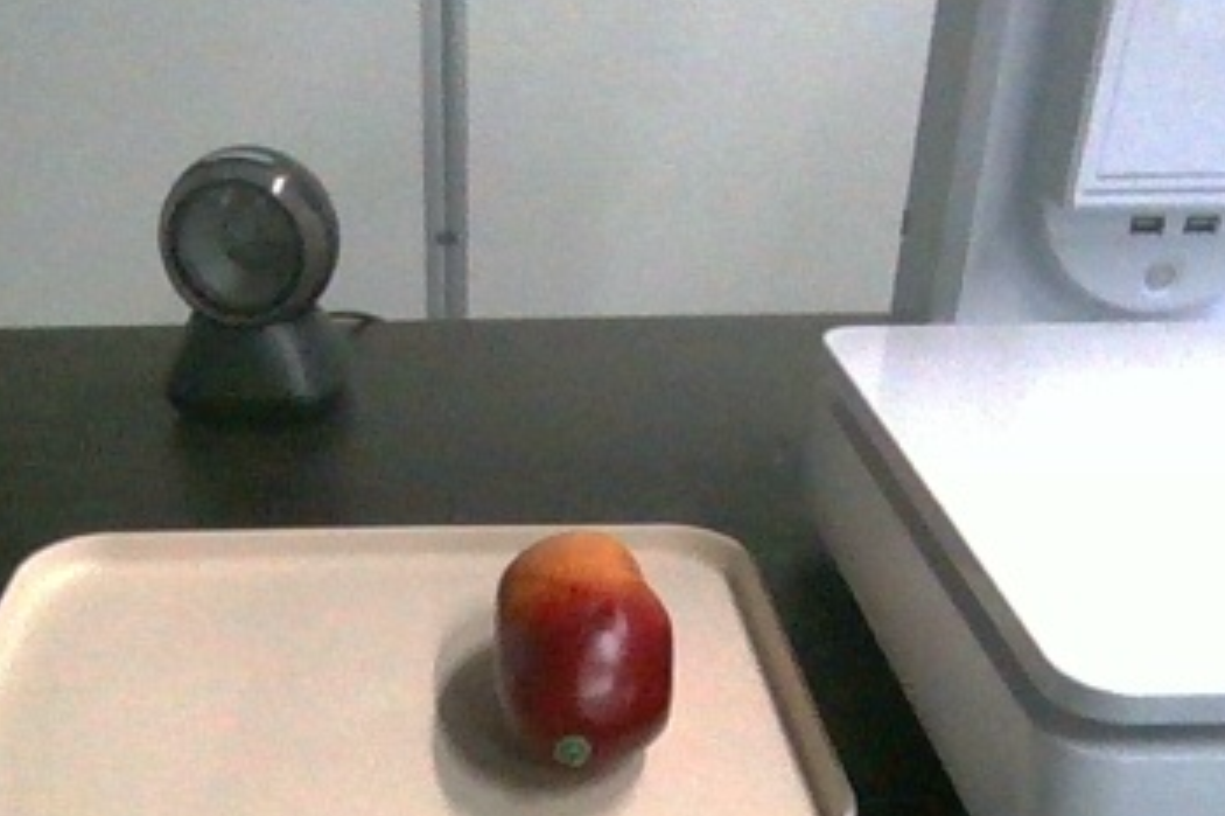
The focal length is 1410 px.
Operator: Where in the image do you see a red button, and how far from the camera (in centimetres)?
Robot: I can't answer that: there isn't a red button in the photo.
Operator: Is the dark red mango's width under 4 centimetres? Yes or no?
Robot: no
